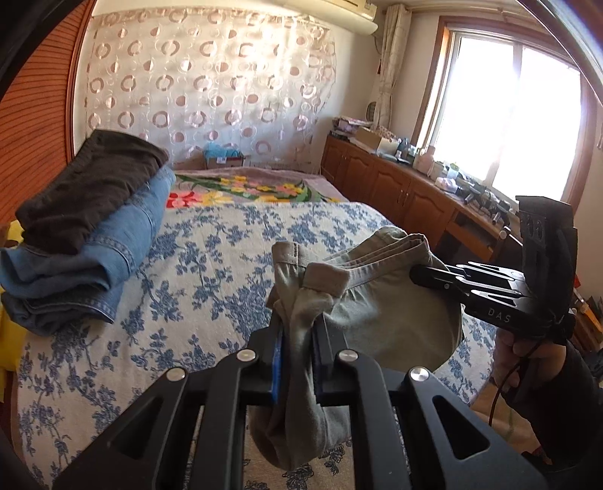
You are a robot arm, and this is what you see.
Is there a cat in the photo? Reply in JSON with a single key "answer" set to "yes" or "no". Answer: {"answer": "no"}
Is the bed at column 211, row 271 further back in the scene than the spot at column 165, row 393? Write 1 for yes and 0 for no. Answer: 1
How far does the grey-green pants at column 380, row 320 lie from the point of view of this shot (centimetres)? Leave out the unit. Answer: 15.5
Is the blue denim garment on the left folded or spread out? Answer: The blue denim garment is folded.
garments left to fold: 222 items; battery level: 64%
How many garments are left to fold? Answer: There are 222 items left to fold.
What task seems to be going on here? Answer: Clothes are being folded and stacked on a bed using grippers.
